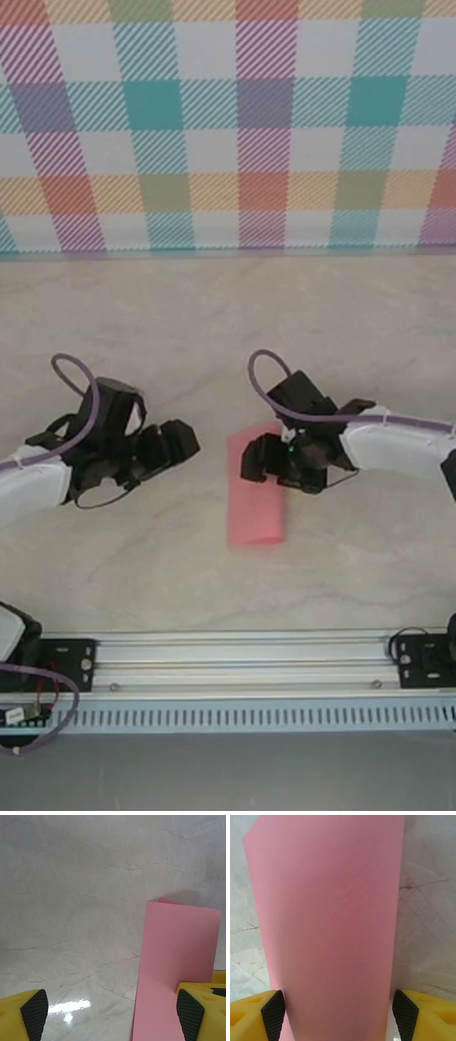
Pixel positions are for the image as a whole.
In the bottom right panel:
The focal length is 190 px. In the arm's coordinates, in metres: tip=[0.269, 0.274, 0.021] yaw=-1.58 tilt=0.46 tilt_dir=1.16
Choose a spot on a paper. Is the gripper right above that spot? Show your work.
Paper: pixel (329, 923)
Spot straight below the gripper: (339, 999)
Error right in the image ~ -0.003 m
Error up in the image ~ 0.039 m
Image right, in the arm's axes = (cos(yaw), sin(yaw)) = (cos(-1.58), sin(-1.58)) = (-0.009, -1.000)
Image up, in the arm's axes = (-sin(yaw), cos(yaw)) = (1.000, -0.009)
Move = error right * image right + error up * image up = -0.003 * (-0.009, -1.000) + 0.039 * (1.000, -0.009) = (0.039, 0.003) m
Goal = tip + move = (0.269, 0.274) + (0.039, 0.003) = (0.308, 0.277) m
Distance to move = sqrt(0.039**2 + 0.003**2) = 0.039 m
Lined up (within 0.02 m)? 0.039 >= 0.02, so no
